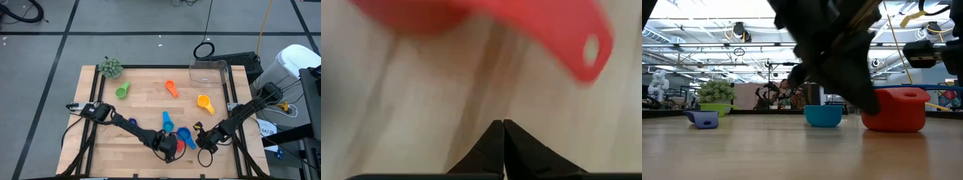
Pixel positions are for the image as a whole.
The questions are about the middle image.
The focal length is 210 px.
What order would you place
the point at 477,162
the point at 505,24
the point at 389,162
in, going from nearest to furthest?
the point at 477,162, the point at 389,162, the point at 505,24

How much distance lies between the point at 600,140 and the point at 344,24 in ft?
0.508

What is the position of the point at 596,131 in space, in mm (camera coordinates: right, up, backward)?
(68, -25, -124)

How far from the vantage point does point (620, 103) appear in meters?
0.130

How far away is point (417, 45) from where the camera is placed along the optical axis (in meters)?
0.114

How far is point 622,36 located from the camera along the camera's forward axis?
138 millimetres

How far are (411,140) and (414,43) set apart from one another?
5.1 cm

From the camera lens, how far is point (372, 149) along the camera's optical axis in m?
0.103

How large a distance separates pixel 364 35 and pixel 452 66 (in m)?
0.048

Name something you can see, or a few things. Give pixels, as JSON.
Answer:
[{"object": "red cup", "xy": [469, 1]}]

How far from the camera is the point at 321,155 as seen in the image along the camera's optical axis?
9.9 cm

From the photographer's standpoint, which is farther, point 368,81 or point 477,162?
point 368,81

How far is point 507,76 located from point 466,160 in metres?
0.065

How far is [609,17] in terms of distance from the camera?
0.453 feet

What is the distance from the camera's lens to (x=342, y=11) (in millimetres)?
110

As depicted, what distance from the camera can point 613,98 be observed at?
5.10 inches

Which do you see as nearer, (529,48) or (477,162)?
(477,162)

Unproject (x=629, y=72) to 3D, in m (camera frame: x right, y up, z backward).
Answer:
(0.094, 0.011, -0.134)
